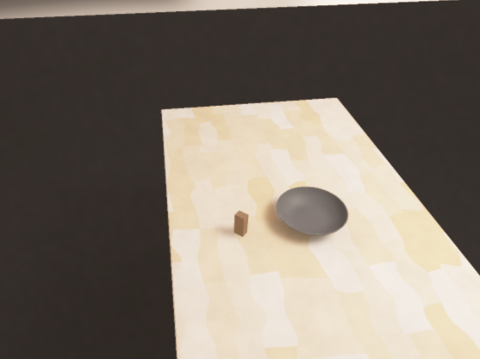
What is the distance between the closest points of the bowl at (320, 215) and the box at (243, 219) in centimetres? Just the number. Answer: 8
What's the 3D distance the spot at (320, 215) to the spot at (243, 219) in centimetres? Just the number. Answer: 21
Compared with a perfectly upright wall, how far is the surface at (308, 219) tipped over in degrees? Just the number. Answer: 90
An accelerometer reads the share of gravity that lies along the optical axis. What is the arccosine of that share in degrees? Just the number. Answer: 52
